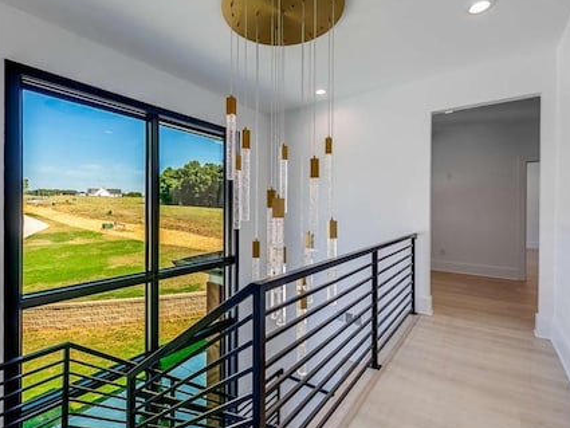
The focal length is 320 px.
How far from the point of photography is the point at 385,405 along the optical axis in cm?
212

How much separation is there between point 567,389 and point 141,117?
4157mm

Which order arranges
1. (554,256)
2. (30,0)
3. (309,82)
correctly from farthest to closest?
(309,82)
(554,256)
(30,0)

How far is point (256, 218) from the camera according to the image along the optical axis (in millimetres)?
4818

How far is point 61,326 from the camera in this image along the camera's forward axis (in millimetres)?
2583

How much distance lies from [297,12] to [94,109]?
198cm

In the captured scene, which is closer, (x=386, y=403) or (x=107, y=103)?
(x=386, y=403)

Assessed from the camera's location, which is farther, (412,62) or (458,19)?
(412,62)

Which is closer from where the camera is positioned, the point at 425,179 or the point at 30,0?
the point at 30,0

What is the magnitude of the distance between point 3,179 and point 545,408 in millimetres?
3913

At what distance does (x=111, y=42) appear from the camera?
2.69 m

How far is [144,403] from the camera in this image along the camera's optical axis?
1.50m

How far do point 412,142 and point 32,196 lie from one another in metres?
3.95

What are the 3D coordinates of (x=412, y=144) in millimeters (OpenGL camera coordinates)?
(1525, 863, -3968)

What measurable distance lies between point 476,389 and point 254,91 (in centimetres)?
382

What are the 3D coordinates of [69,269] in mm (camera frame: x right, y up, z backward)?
(-1880, -469, -2619)

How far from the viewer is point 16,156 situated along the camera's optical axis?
2202 millimetres

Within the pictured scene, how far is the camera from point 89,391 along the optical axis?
2349 millimetres

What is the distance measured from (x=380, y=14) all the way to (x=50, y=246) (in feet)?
10.5

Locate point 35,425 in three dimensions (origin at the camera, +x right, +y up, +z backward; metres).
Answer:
(-2.01, -1.69, -2.44)

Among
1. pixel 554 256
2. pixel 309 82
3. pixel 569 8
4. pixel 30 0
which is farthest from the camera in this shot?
pixel 309 82

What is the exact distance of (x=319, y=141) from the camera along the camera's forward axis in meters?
4.76

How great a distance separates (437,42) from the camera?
2946mm
